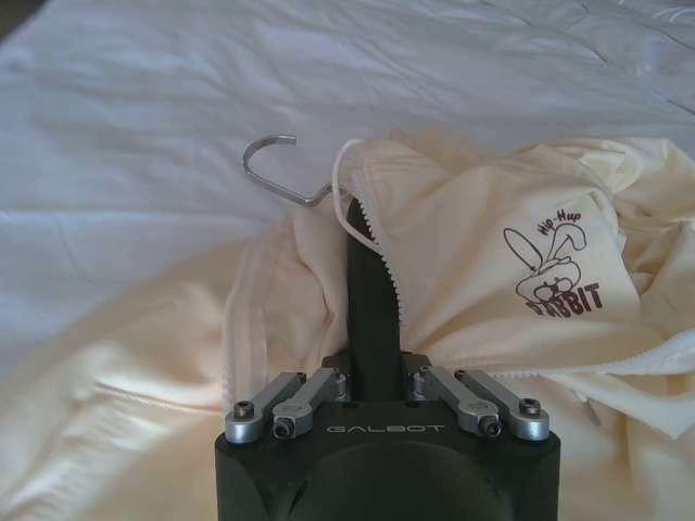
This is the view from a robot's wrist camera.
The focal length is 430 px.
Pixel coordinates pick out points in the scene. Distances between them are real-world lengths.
What is the distance between pixel (507, 74) and pixel (29, 245), measured point to point?
Answer:
~72.6 centimeters.
How far away from the viewer does pixel (48, 154) sit?
Answer:
~32.4 centimeters.
If I'm looking through this camera, how far away is pixel (115, 234)?
Answer:
~27.8 centimeters.
Estimate how far from the lens pixel (13, 241) is.
Answer:
~25.8 centimeters.
Depth check: is pixel (507, 74) in front of pixel (29, 245) from the camera's point of view? Answer yes or no.
Answer:
No.
